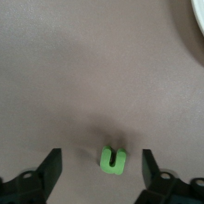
sideways offset of the small green letter at (113,159) from fingertips	Right: 1 centimeter
